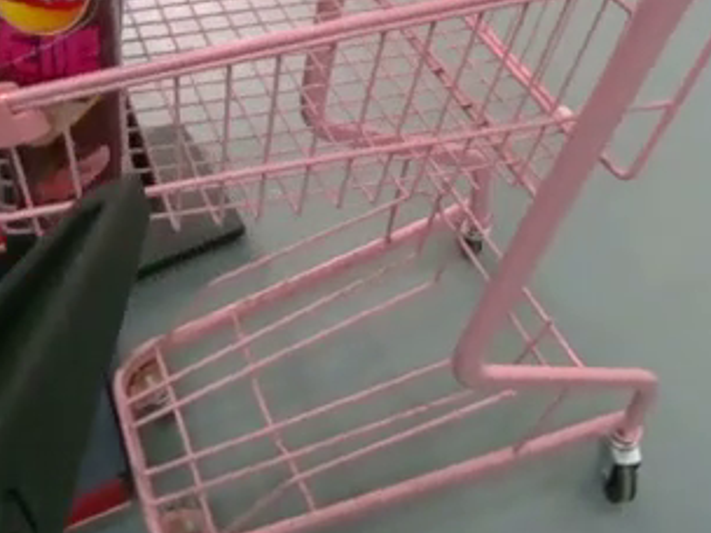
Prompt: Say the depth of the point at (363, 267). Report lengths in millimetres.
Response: Estimated at 1163 mm.

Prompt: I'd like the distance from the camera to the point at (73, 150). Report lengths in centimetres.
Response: Roughly 39.9 cm.

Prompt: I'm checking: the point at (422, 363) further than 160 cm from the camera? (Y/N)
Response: N

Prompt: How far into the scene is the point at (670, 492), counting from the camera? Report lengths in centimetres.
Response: The depth is 100.5 cm.

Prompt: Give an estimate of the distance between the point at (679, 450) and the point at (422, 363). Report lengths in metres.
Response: Close to 0.359 m.

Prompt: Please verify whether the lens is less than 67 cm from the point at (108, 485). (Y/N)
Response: N

